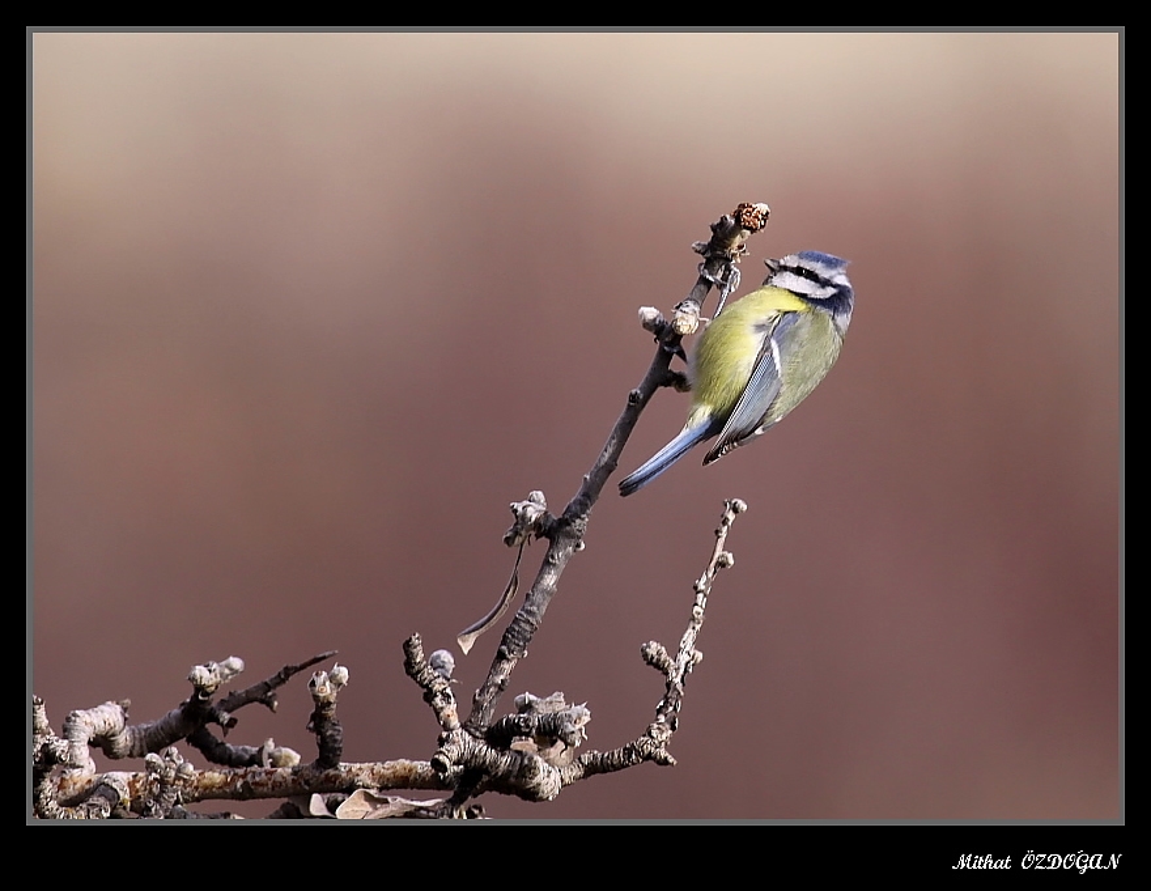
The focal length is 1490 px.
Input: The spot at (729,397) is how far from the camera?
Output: Around 50.3 centimeters
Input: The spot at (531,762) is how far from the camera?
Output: Around 35.7 centimeters
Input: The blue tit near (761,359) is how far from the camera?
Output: Around 52.1 centimeters
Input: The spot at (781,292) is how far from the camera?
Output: Around 53.5 centimeters
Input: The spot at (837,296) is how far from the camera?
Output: Around 53.4 centimeters
